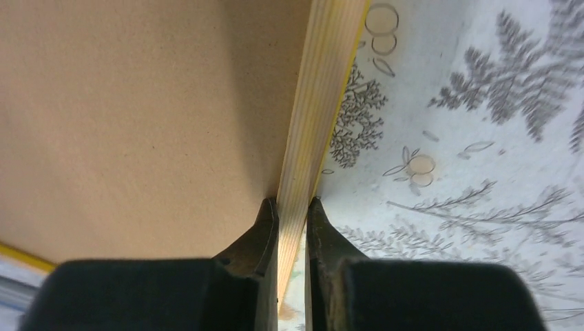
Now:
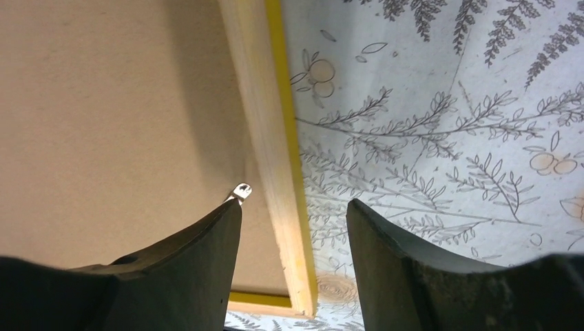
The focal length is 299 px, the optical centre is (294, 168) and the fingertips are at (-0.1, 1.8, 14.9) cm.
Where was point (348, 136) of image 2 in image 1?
[443, 220]
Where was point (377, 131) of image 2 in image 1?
[476, 217]
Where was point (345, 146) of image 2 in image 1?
[440, 228]
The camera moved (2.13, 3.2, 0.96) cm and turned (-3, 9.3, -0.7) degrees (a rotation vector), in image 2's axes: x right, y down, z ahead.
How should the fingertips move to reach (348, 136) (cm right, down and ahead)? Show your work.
Same point in image 1: (443, 220)
Lens distortion: small
Corrected for the turn = (443, 220) rotated by (3, -9.3, 0.7) degrees = (385, 203)
Shift in y = 203 − 136 = 67 px
Pixels from centre = 203 − 168 = 35 px
Depth = (focal length × move down − pixels from centre × move ahead) ÷ shift = (299 × 3.2 − 35 × 0.96) ÷ 67 = (956.8 − 33.6) ÷ 67 = 923.2 ÷ 67 = 13.8 cm
Right of the camera = (x − centre x) × depth ÷ focal length = (348 − 294) × 13.8 ÷ 299 = 2.5 cm
Down from the camera = (y − centre y) × depth ÷ focal length = (136 − 168) × 13.8 ÷ 299 = -1.5 cm
Offset = (right, down, depth) − fingertips = (2.5, -1.5, 13.8) − (-0.1, 1.8, 14.9) = (2.6, -3.3, -1.1) cm
Between the fingers? no
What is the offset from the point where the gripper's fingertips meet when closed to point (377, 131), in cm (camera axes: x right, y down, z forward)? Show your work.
Same point in image 1: (476, 217)
Lens distortion: small
Corrected for the turn = (476, 217) rotated by (3, -9.3, 0.7) degrees = (414, 200)
Shift in y = 200 − 131 = 69 px
Pixels from centre = 200 − 168 = 32 px
Depth = (focal length × move down − pixels from centre × move ahead) ÷ shift = (299 × 3.2 − 32 × 0.96) ÷ 69 = (956.8 − 30.72) ÷ 69 = 926.08 ÷ 69 = 13.4 cm
Right of the camera = (x − centre x) × depth ÷ focal length = (377 − 294) × 13.4 ÷ 299 = 3.7 cm
Down from the camera = (y − centre y) × depth ÷ focal length = (131 − 168) × 13.4 ÷ 299 = -1.7 cm
Offset = (right, down, depth) − fingertips = (3.7, -1.7, 13.4) − (-0.1, 1.8, 14.9) = (3.8, -3.5, -1.5) cm
Between the fingers? no
